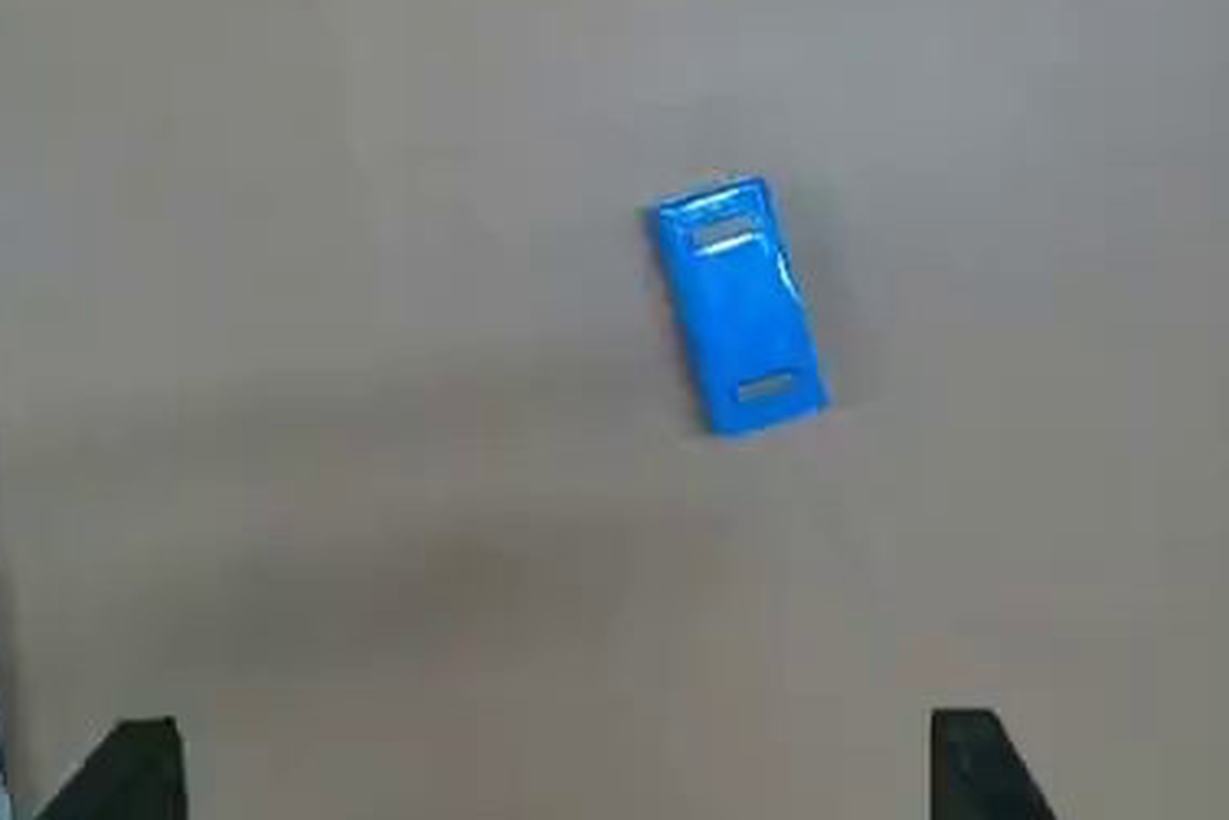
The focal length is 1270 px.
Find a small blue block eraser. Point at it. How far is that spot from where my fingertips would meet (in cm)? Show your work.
Where the fingertips would meet: at (569, 720), depth ≈ 15.6 cm
Small blue block eraser: at (717, 236), depth ≈ 56.0 cm
Forward = object depth - fingertip depth = 56.0 - 15.6 = 40.4 cm
Right of the fingertips ≈ 4.3 cm
Down from the fingertips ≈ -7.2 cm
Straight-line distance = √(forward² + right² + down²) = √(40.4² + 4.3² + (-7.2)²) = 41.3 cm
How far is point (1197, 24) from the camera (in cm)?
58.6
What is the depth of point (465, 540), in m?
0.598
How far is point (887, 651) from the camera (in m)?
0.601
